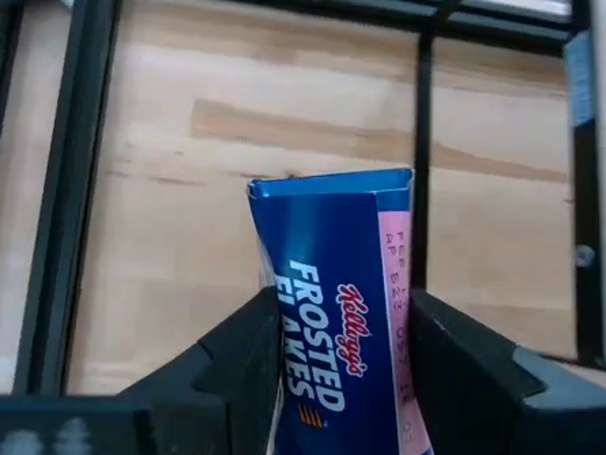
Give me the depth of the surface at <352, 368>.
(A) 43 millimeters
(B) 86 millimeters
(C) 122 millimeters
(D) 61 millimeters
(B)

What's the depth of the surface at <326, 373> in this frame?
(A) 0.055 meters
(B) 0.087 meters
(B)

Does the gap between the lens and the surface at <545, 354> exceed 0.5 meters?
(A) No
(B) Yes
(A)

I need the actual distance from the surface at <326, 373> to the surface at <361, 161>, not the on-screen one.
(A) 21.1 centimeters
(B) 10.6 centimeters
(A)

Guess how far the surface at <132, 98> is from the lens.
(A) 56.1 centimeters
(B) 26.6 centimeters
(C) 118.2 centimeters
(B)

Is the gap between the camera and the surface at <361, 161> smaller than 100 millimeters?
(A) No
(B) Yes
(A)

